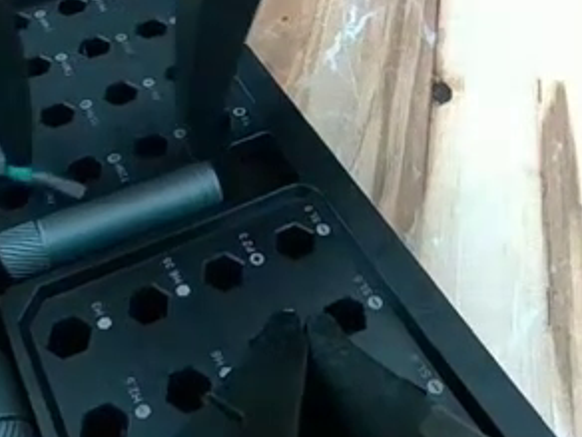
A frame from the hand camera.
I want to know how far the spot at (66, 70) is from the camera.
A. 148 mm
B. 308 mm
A.
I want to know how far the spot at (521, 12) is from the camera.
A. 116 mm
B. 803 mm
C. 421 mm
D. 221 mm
D.
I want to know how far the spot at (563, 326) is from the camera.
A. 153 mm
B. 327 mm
A.
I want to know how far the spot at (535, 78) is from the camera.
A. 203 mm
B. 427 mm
A.
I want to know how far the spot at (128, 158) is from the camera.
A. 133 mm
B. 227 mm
A.
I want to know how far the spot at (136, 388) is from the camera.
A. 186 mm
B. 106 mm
B.
